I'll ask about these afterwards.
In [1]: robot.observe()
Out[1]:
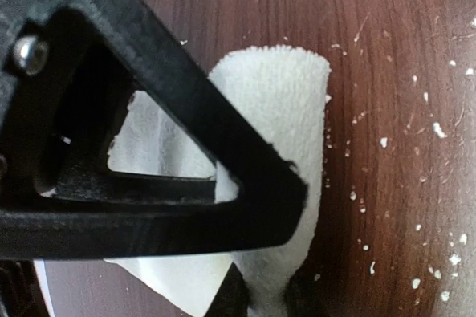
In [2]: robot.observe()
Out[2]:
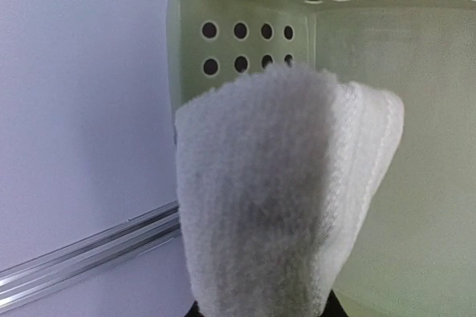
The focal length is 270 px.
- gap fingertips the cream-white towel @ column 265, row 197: 2.2 inches
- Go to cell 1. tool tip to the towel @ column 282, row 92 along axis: 1.2 inches
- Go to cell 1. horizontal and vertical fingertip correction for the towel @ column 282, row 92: 0.2 inches right, 2.4 inches up
